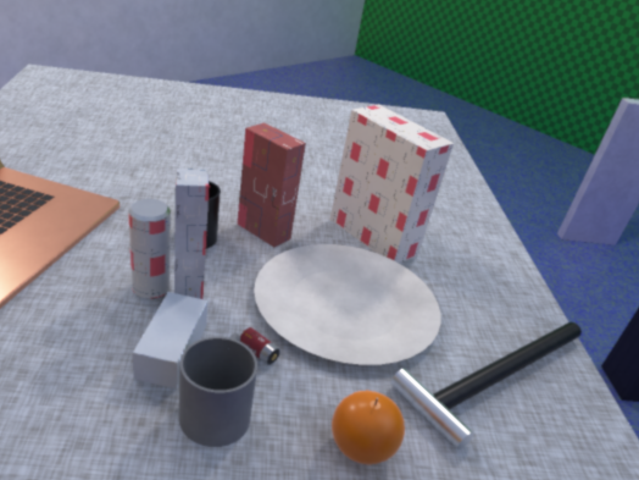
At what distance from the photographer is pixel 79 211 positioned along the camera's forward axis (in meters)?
0.92

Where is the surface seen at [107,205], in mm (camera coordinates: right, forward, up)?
(-352, 951, 57)

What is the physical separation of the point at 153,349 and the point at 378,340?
304 millimetres

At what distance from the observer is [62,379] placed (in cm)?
65.0

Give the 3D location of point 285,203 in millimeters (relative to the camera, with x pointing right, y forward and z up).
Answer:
(-53, 914, 56)

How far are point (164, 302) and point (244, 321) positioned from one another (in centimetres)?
11.7

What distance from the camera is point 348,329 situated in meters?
0.80

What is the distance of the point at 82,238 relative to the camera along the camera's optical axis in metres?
0.88

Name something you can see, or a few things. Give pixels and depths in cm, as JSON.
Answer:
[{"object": "hammer", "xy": [476, 384], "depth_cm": 72.5}, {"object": "plate", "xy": [348, 304], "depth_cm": 84.7}, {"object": "box", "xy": [388, 181], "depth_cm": 91.9}, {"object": "battery", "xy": [260, 346], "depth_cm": 71.8}]

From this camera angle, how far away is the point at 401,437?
23.83 inches

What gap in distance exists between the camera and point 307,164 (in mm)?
1222

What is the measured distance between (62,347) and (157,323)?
0.408 feet

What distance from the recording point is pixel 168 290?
806mm

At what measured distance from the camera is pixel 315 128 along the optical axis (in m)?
1.38
